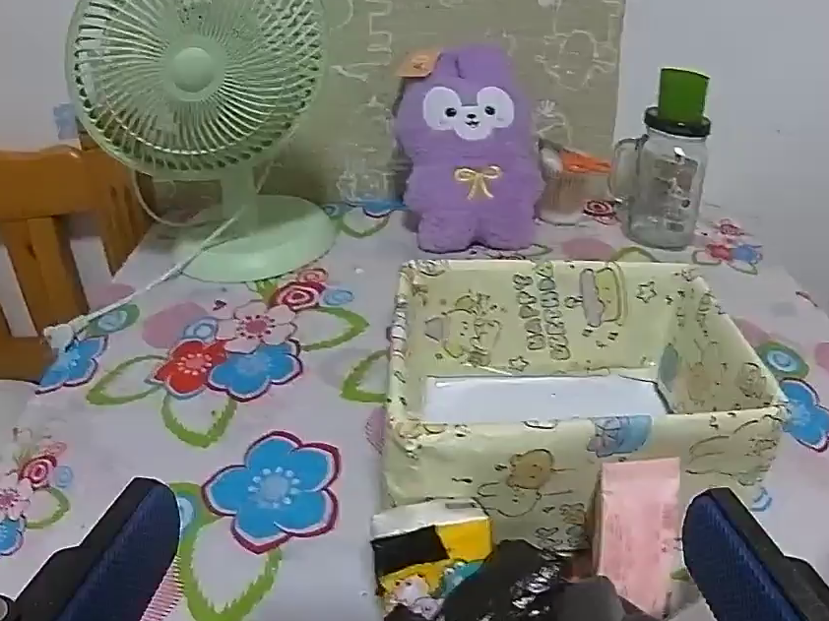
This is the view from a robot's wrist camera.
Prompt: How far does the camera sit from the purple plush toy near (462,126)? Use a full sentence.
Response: Relative to the camera, the purple plush toy near (462,126) sits at a depth of 0.573 metres.

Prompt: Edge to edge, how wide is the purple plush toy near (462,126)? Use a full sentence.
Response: Measured across, the purple plush toy near (462,126) comes to 0.126 metres.

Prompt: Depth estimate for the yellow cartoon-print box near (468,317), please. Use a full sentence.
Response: From where the picture was taken, the yellow cartoon-print box near (468,317) is about 0.389 metres away.

